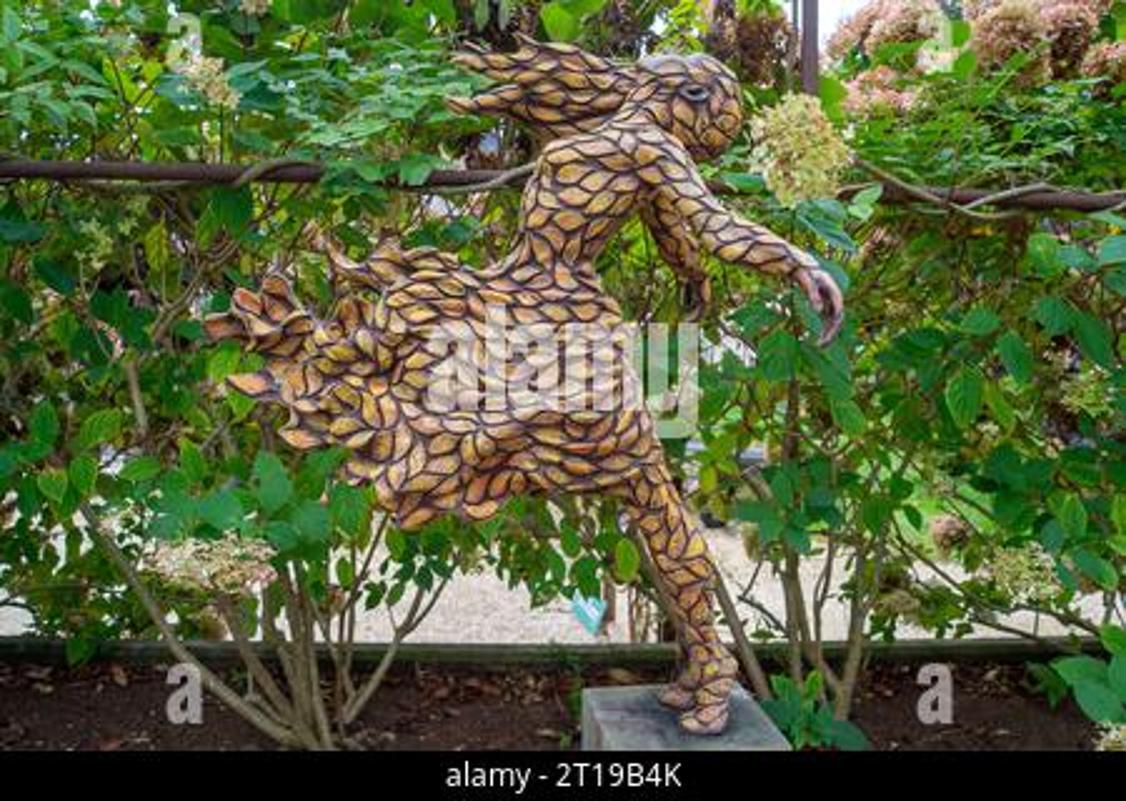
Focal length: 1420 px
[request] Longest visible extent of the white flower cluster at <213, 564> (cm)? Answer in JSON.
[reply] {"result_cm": 20}
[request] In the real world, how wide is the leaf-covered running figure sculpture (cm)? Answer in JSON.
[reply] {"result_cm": 75}
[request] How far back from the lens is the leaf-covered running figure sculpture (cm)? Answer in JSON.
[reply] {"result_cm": 201}
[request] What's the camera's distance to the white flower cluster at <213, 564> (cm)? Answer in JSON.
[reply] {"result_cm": 218}
